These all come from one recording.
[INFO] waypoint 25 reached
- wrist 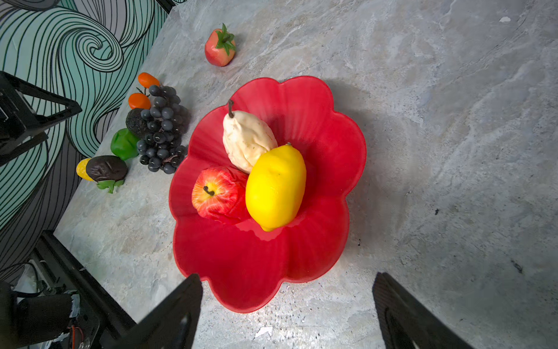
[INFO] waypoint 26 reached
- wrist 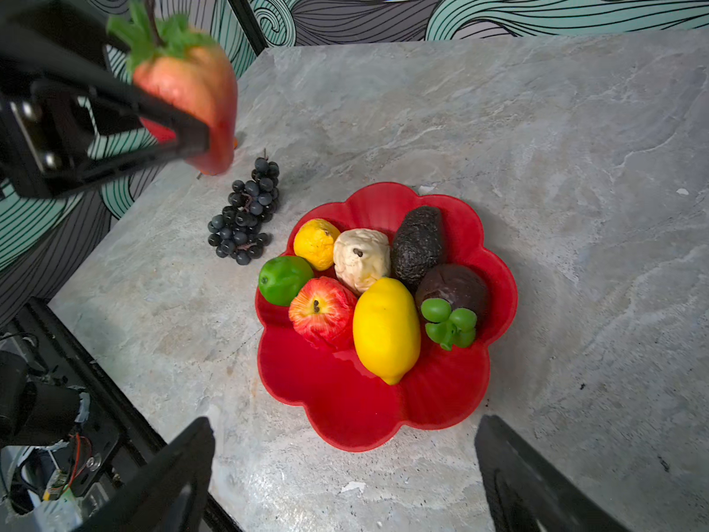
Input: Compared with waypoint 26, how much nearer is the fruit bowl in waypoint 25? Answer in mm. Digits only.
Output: 63
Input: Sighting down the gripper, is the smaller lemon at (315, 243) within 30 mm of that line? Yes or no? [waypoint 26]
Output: no
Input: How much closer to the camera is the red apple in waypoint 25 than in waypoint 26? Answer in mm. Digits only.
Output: 62
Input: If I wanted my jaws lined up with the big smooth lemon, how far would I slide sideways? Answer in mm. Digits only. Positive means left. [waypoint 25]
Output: +10
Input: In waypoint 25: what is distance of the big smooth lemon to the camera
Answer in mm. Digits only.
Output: 199
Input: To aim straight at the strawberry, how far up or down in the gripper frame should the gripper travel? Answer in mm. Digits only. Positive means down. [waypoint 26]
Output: -96
